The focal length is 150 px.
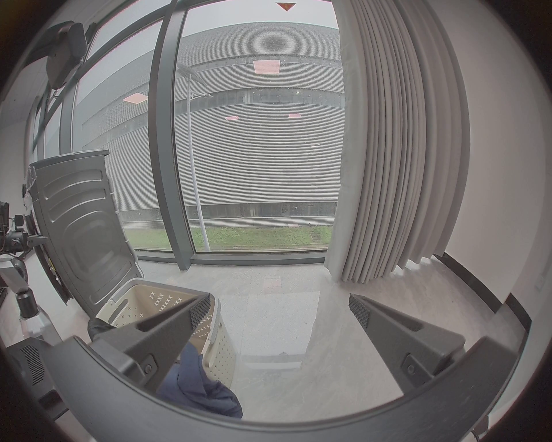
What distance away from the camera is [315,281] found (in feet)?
2.780

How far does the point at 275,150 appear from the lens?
806 mm

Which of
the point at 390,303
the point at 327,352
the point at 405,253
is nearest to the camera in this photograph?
the point at 327,352

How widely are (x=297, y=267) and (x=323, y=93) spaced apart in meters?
1.087

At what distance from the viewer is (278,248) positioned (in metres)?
1.062

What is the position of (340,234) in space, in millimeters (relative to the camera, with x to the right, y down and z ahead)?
(331, 69, 738)

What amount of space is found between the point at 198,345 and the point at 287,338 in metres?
0.375

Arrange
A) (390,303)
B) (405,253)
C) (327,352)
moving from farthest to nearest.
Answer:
(405,253), (390,303), (327,352)

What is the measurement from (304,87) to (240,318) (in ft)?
4.132

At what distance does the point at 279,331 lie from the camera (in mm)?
565

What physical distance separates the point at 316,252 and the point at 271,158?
705 mm

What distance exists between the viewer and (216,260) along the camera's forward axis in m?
0.985

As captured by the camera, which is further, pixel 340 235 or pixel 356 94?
pixel 340 235

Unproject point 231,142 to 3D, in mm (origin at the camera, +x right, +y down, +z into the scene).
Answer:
(-258, -448, 780)

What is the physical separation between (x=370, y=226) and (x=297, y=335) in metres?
0.599

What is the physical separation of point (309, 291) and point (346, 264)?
25.6cm

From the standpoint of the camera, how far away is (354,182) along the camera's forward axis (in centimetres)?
60.3

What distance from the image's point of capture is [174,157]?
0.775 m

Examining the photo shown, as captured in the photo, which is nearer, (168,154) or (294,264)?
(168,154)

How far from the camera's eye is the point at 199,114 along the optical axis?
700mm

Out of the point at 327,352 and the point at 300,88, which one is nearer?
the point at 327,352

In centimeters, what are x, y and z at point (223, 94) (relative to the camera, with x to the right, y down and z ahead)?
(-29.9, -71.7, 66.2)

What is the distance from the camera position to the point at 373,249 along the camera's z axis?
0.690 m
